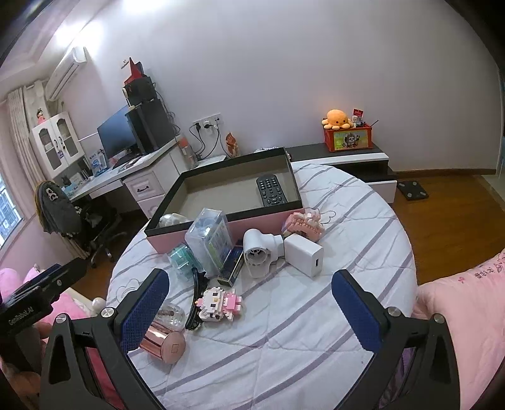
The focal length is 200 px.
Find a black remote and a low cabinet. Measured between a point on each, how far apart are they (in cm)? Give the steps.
Black remote: at (270, 190), depth: about 37.0 cm
Low cabinet: at (347, 158), depth: about 104.7 cm
Gap across the image: about 63.8 cm
Depth gap = 104.7 - 37.0 = 67.7 cm
Straight-line distance = sqrt(gap across the image^2 + depth gap^2) = sqrt(63.8^2 + 67.7^2) = 93.0 cm
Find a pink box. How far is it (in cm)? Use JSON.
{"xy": [268, 221], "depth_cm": 27.9}
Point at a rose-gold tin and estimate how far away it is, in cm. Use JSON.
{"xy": [163, 342], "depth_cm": 15.9}
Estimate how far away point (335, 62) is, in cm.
91.6
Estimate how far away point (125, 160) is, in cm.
140.1
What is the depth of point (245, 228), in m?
0.290
